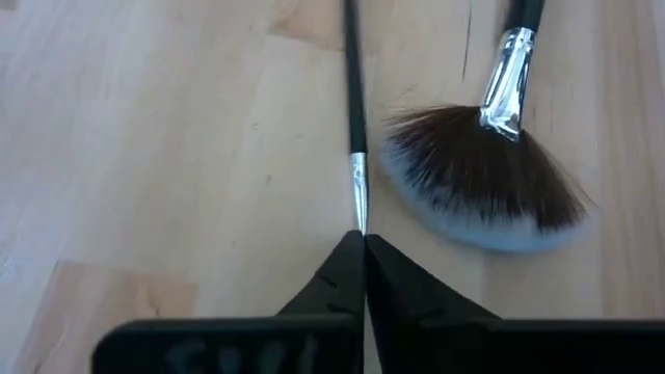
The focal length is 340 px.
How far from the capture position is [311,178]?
0.099m

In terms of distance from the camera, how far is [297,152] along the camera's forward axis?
0.328 feet

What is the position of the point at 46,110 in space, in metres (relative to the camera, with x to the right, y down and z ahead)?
(-0.082, -0.022, 0.094)

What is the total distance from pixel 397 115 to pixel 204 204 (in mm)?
65

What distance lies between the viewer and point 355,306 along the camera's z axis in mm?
63

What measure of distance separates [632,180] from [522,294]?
0.054 m

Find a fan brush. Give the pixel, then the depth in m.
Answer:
[488,182], 0.105 m

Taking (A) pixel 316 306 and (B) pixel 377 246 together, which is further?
(B) pixel 377 246

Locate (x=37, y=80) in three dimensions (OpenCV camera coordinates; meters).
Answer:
(-0.085, -0.032, 0.096)

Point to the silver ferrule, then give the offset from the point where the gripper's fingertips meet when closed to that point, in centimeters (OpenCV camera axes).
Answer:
(357, 208), offset (-0.3, -1.4, -1.0)

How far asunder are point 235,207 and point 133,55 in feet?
0.187

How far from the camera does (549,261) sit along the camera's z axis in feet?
0.332

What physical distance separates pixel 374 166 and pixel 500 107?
1.87 inches

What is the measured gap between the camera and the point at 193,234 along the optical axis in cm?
9.0

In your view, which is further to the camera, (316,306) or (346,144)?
(346,144)

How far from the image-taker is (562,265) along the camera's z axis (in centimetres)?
10.1

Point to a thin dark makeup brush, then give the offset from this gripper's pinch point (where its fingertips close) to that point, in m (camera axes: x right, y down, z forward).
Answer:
[354, 114], offset (-0.004, -0.043, -0.004)

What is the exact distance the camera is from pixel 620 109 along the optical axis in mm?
113

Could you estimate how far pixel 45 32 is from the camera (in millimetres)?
100
